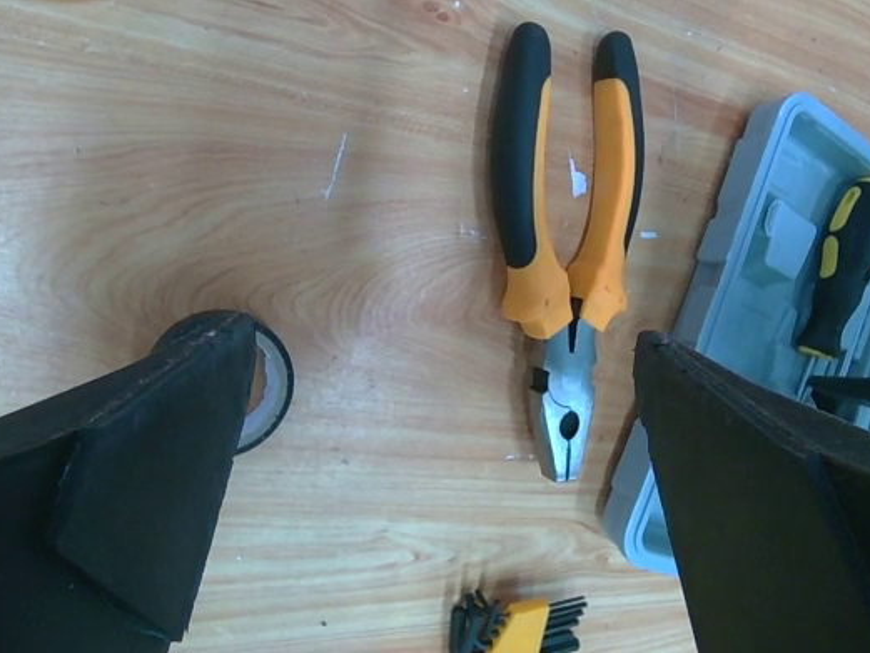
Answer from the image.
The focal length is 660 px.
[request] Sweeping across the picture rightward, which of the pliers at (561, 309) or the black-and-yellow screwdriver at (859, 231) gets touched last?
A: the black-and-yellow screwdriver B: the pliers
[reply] A
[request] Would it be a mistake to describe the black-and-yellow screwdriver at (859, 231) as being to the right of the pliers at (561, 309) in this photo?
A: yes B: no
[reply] B
